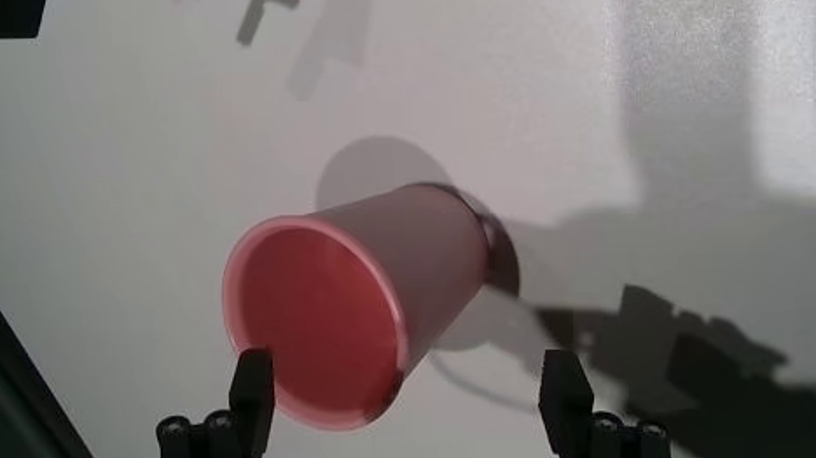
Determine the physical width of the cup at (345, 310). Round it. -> Something like 6 cm.
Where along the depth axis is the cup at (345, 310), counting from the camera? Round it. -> 25 cm.
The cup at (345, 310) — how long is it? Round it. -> Maybe 9 cm.
